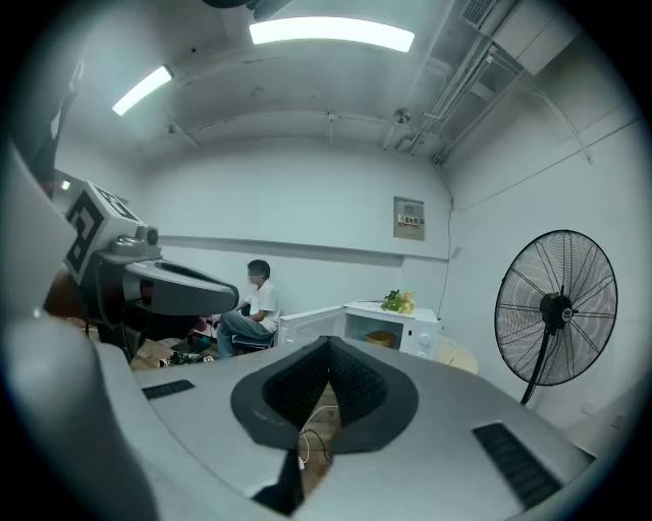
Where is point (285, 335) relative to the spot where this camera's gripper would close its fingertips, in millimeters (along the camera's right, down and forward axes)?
(-129, 191, 357)

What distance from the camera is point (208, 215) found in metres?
1.739

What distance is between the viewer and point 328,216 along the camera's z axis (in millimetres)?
1793

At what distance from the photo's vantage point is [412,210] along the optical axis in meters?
1.900

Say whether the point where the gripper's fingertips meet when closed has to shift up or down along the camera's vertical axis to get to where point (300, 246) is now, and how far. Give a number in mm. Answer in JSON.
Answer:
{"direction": "up", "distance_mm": 224}

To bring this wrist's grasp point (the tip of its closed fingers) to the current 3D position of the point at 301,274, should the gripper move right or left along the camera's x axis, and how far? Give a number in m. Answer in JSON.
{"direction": "left", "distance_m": 0.314}

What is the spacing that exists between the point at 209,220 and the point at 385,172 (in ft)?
8.193

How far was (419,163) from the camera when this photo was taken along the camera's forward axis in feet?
6.412

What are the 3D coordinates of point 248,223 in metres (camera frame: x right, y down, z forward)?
(-0.975, -0.459, 1.740)

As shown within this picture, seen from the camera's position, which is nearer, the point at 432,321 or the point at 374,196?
the point at 432,321

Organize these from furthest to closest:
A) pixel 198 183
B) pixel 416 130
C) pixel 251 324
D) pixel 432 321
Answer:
pixel 198 183, pixel 416 130, pixel 251 324, pixel 432 321

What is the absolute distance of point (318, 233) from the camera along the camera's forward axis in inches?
69.46

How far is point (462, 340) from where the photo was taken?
1.350 meters

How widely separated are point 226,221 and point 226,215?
0.284 ft

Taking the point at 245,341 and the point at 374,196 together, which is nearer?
the point at 245,341

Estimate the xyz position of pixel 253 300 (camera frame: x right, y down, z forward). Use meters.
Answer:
(-0.781, 0.423, 1.499)

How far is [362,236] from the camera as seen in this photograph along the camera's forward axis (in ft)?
5.878

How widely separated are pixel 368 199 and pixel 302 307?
158.4 centimetres

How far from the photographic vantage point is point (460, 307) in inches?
58.83

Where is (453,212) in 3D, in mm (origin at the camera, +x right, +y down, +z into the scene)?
(1819, -700, 1797)

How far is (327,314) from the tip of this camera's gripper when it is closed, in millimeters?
557

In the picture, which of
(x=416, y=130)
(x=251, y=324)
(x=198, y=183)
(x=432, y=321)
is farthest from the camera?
(x=198, y=183)

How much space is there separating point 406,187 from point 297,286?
1.991m

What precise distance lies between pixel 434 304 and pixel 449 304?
209mm

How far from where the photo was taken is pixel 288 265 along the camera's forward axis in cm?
184.1

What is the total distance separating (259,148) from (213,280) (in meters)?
2.573

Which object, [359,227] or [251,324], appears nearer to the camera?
[251,324]
